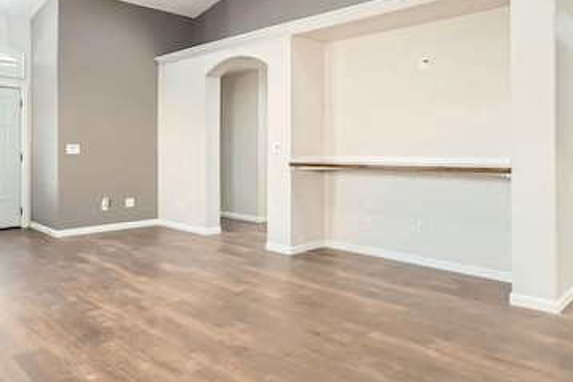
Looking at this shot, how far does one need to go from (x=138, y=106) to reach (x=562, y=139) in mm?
5451

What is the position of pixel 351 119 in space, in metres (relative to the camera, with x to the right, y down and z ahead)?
(0.75, -0.87, 5.38)

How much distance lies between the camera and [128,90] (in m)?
6.57

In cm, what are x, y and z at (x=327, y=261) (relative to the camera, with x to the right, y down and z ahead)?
(42, 74, 504)

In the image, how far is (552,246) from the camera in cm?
353

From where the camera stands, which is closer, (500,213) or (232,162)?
(500,213)

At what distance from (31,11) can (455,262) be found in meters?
6.63

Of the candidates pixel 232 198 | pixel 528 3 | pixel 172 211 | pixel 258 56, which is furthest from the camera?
pixel 232 198

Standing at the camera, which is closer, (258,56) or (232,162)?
(258,56)

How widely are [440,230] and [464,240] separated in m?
0.24

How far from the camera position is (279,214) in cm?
541

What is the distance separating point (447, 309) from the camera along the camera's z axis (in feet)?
11.9

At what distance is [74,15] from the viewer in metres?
5.87

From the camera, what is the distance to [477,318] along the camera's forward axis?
344 centimetres

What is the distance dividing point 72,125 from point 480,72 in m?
5.08

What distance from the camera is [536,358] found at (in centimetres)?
284

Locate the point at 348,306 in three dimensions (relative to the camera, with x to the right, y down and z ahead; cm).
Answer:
(46, 88, 366)

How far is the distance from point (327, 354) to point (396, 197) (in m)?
2.60

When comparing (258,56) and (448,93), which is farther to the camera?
(258,56)

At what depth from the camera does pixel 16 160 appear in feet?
21.9

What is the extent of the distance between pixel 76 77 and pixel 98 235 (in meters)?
2.21

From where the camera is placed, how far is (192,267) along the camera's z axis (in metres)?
4.67

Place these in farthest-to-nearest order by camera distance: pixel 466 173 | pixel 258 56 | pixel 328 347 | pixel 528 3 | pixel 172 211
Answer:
1. pixel 172 211
2. pixel 258 56
3. pixel 466 173
4. pixel 528 3
5. pixel 328 347
